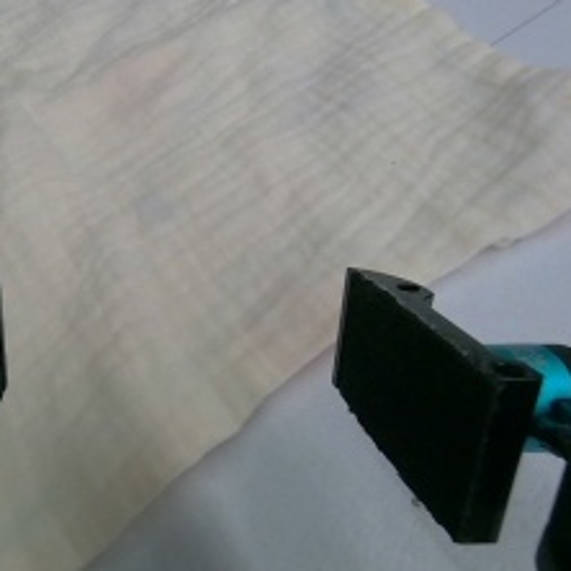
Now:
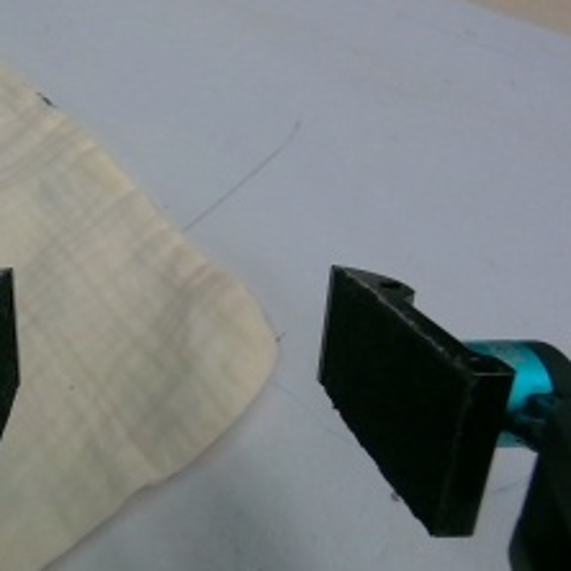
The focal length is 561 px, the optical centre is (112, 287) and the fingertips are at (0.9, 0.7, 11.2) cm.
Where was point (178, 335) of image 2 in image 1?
[517, 117]
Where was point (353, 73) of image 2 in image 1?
out of view
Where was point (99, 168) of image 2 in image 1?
out of view
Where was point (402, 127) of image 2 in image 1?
out of view
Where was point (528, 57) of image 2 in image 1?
out of view
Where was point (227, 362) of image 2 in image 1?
out of view
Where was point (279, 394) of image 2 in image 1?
out of view
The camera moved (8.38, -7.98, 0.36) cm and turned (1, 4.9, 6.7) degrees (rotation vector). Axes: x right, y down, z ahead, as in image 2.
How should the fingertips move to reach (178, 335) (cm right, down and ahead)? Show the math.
In image 1: (517, 117)
Lens distortion: small
Corrected for the turn = (517, 117) rotated by (-1, -4.9, -6.7) degrees = (426, 96)
Parallax in x = 426 - 178 = 248 px
Pixels from centre = 426 - 112 = 314 px
Depth = (focal length * move right - pixels from centre * move ahead) / parallax = (561 * 8.38 - 314 * 0.36) / 248 = (4701.18 - 113.04) / 248 = 4588.14 / 248 = 18.5 cm
Right of the camera = (x - centre x) * depth / focal length = (178 - 112) * 18.5 / 561 = 2.2 cm
Down from the camera = (y - centre y) * depth / focal length = (335 - 287) * 18.5 / 561 = 1.6 cm
From the fingertips = (right, down, depth) - fingertips = (2.2, 1.6, 18.5) - (0.9, 0.7, 11.2) = (1.3, 0.9, 7.3) cm
Would closing now pinch that exact spot? no
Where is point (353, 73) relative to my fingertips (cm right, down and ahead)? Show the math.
In image 1: out of view, so can't triangulate
Estimated depth: about 24.3 cm
Right of the camera = (x - centre x) * depth / focal length = (353 - 112) * 24.3 / 561 = 10.4 cm
Down from the camera = (y - centre y) * depth / focal length = (73 - 287) * 24.3 / 561 = -9.3 cm
From the fingertips = (right, down, depth) - fingertips = (10.4, -9.3, 24.3) - (0.9, 0.7, 11.2) = (9.5, -10.0, 13.1) cm
Would closing now pinch that exact spot? no
